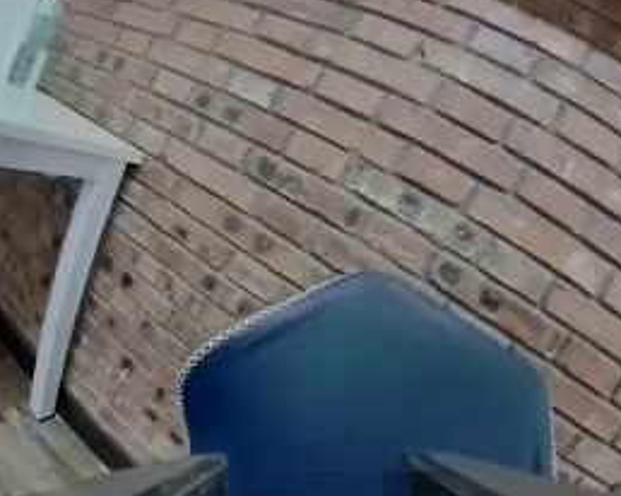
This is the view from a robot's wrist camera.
Operator: Which sits in front relative to the camera, pixel <234, 391> or pixel <107, 292>?
(A) pixel <107, 292> (B) pixel <234, 391>
Robot: B
Operator: Which sits in front relative to the camera, pixel <552, 87> or pixel <381, 54>?
(A) pixel <381, 54> (B) pixel <552, 87>
Robot: B
Operator: Can you measure pixel <25, 136> to pixel <381, 54>?
(A) 114.6 cm (B) 57.3 cm
Robot: B
